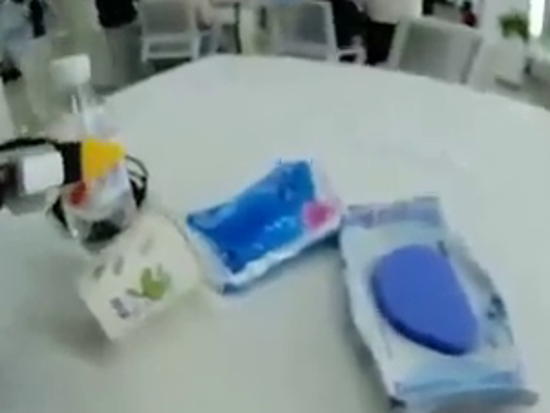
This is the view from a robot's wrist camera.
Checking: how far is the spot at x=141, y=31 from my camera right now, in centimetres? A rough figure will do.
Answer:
About 280 centimetres from the camera.
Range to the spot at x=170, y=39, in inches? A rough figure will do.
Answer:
The depth is 111 inches.
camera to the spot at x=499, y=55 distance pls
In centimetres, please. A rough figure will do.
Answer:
Its depth is about 378 centimetres.
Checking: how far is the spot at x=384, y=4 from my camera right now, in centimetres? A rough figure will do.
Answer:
It's 222 centimetres away.
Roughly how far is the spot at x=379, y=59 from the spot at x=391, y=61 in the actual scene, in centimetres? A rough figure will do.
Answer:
approx 111 centimetres
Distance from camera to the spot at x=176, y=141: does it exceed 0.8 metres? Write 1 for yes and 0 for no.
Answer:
0
